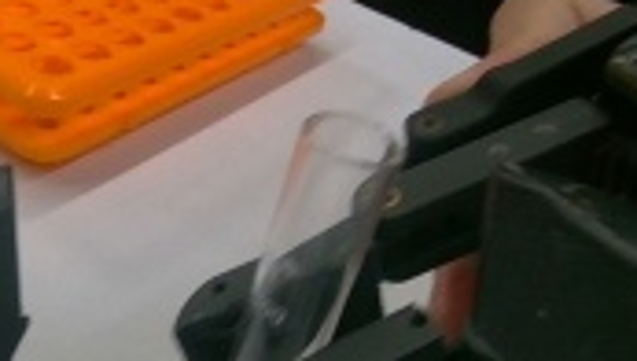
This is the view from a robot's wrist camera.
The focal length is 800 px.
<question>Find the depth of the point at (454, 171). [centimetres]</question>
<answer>Around 16.1 centimetres.</answer>
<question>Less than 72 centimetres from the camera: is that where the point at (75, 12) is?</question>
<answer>yes</answer>
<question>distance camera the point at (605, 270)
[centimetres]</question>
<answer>8.5 centimetres.</answer>
